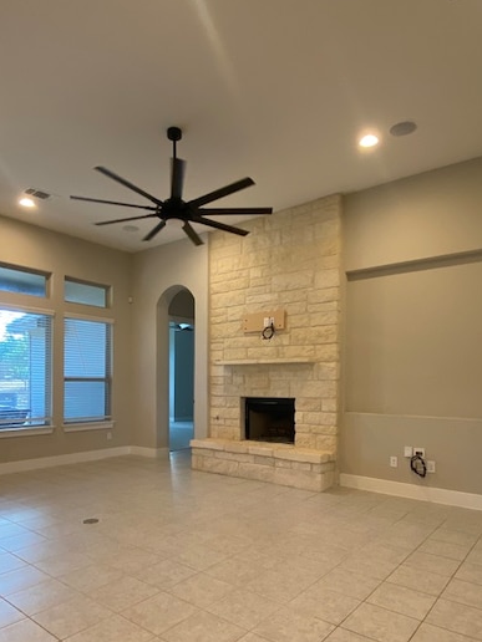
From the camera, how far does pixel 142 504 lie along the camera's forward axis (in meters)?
4.26

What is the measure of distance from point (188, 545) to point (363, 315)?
3.42 meters

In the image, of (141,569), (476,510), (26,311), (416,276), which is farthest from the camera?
(26,311)

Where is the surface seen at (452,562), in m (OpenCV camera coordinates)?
(1.50, 1.72, 2.84)

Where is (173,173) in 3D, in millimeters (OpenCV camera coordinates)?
(-545, -1144, 3736)

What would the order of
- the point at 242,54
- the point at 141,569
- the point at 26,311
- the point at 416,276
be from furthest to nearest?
the point at 26,311
the point at 416,276
the point at 242,54
the point at 141,569

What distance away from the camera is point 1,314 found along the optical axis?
611 cm

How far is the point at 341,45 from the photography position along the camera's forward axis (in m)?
3.23

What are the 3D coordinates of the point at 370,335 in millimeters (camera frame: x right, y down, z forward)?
(1557, 222, 5259)

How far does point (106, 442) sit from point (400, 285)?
5193 mm

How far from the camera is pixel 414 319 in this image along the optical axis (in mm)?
4962

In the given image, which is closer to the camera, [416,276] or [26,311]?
[416,276]

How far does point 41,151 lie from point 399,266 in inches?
156

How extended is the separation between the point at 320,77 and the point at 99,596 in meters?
3.87

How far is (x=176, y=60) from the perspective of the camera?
336 cm

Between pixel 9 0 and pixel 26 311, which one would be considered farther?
pixel 26 311

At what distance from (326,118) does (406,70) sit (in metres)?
0.75

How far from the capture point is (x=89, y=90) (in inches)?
145

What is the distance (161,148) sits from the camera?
4542 mm

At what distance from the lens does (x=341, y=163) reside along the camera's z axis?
4.82 meters

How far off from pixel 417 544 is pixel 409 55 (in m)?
3.57

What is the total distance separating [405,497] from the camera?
4.57 meters

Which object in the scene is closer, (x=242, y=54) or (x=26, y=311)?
(x=242, y=54)
